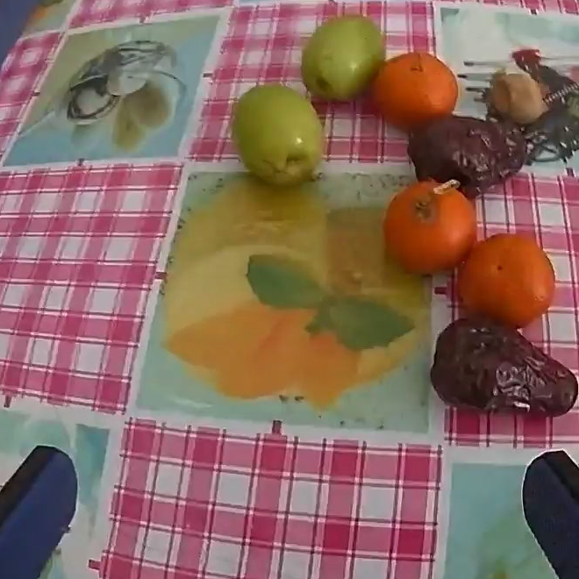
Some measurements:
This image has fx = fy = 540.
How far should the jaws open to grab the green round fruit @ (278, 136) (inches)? 1.5 inches.
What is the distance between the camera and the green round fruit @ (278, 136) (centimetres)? 21.3 centimetres.
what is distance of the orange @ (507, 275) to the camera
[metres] 0.177 metres.
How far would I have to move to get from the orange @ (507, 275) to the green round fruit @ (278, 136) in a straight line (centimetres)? 10.5 centimetres.
